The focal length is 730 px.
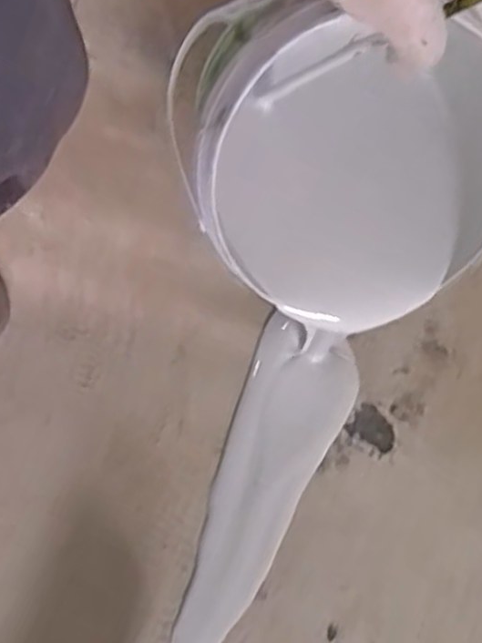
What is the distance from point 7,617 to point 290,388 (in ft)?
0.92

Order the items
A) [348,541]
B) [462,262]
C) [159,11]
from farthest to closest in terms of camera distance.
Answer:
[159,11] → [348,541] → [462,262]

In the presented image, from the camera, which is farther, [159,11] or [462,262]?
[159,11]

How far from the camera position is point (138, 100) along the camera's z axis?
2.248 feet

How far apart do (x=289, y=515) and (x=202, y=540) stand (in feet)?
0.23

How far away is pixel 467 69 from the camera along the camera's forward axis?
50.0 centimetres

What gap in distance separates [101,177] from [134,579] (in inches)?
13.77

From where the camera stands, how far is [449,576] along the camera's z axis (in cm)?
56.1

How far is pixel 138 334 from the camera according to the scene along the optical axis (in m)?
0.60

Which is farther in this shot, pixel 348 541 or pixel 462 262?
pixel 348 541

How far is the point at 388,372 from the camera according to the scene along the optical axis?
2.016 ft

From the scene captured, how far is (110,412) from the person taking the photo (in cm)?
57.9

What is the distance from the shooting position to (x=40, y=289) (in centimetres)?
60.5

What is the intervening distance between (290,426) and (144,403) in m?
0.12

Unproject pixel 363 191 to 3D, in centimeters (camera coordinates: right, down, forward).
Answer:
(8.7, -9.3, 54.6)

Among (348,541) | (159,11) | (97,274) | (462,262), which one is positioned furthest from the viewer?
(159,11)

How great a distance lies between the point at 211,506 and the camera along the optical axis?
0.56m

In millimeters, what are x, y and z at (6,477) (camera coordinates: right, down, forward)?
(-183, 123, 545)

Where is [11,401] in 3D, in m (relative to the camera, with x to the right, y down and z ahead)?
(-0.186, 0.065, 0.567)

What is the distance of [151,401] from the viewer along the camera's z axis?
588 mm

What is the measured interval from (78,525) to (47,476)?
0.149 feet

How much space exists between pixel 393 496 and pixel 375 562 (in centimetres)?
5.3
